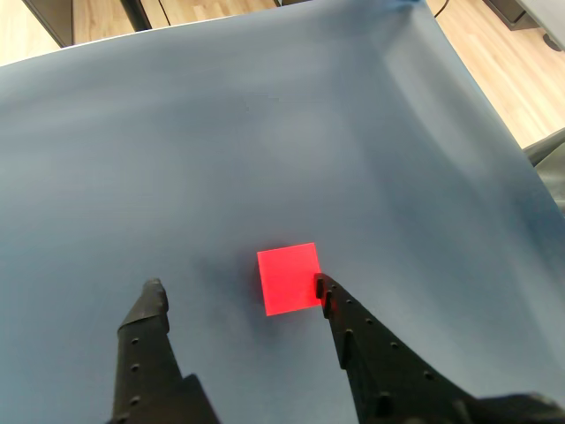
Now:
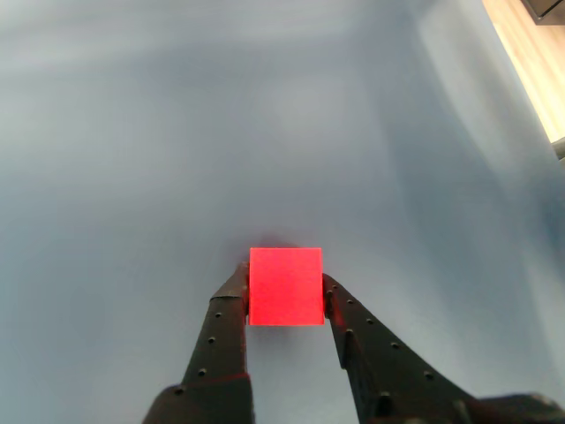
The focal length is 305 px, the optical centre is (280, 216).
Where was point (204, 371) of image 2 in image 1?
on the gripper
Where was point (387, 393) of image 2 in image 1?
on the gripper
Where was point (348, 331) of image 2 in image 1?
on the gripper
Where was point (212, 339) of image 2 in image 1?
on the gripper
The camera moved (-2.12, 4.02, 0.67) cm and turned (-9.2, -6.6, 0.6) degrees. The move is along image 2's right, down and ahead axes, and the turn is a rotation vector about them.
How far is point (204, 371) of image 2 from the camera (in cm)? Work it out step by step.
Match in image 1: it moves with the camera, so can't triangulate
Depth by eye ≈ 8.1 cm
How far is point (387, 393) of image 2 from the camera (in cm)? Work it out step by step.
Match in image 1: it moves with the camera, so can't triangulate
Depth by eye ≈ 7.2 cm
